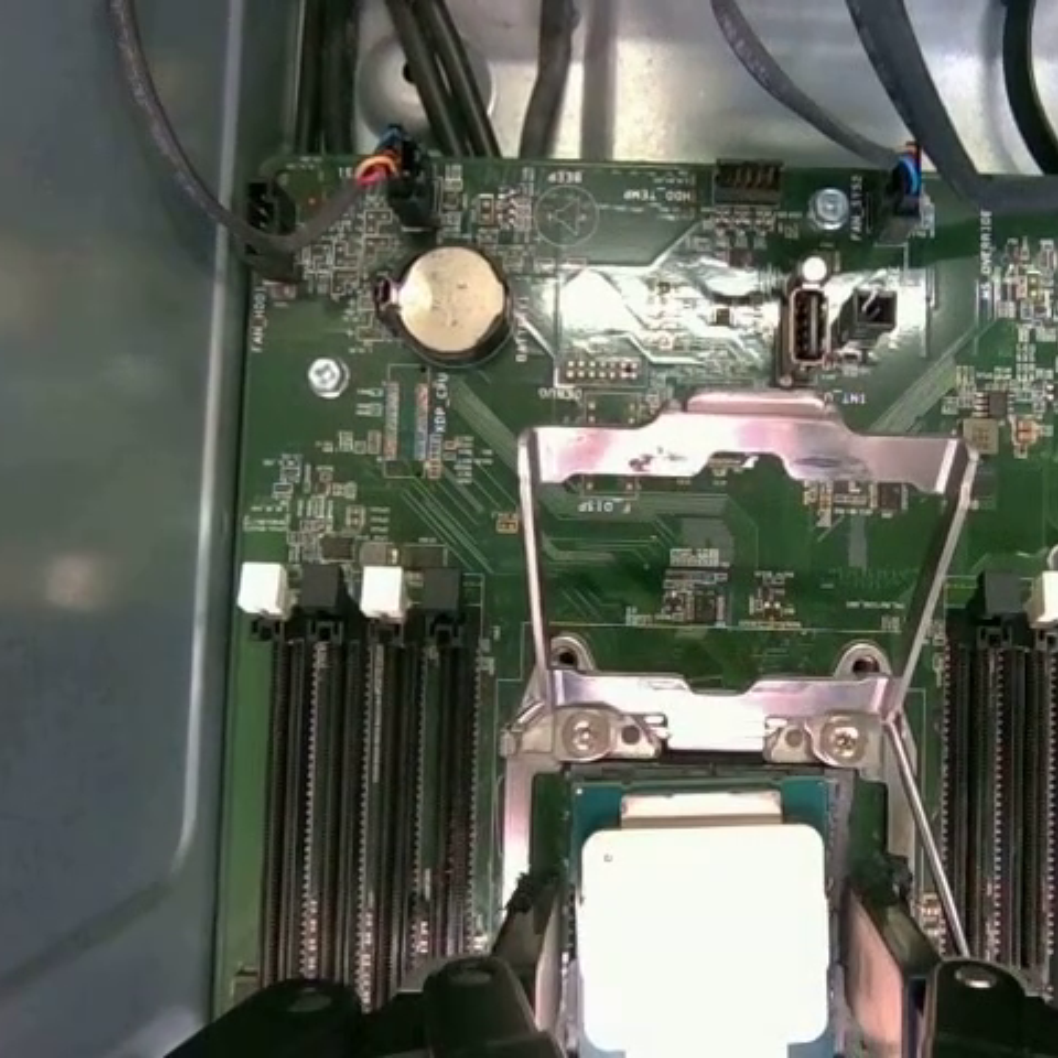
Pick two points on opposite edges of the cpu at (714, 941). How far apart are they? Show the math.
True size ≈ 4.2 cm
Opposite edges: (578, 941), (827, 941)
Apparent size = 827 - 578 = 249 px
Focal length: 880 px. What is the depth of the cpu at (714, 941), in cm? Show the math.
Distance from the camera = focal length × true size / apparent size = 880 × 4.2 / 249 = 14.8 cm
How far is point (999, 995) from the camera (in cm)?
9.7
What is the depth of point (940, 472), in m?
0.117
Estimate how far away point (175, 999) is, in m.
0.151
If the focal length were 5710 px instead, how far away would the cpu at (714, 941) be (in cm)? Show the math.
Distance from the camera = focal length × true size / apparent size = 5710 × 4.2 / 249 = 96.3 cm
